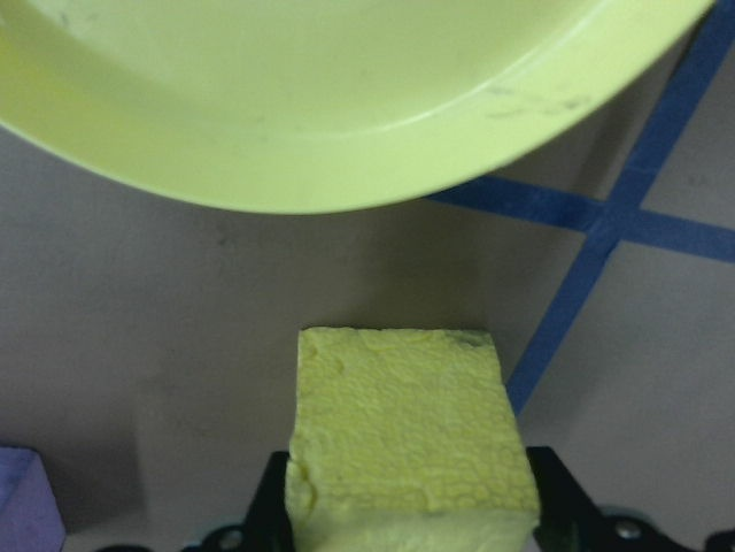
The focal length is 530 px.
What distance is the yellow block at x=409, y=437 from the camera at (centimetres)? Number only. 13.0
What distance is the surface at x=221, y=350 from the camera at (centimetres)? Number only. 16.7
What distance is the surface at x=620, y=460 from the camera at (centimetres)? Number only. 20.8
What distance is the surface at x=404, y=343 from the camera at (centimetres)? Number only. 16.0
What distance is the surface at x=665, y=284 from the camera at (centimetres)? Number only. 15.9
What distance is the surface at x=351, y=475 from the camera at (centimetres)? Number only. 12.1
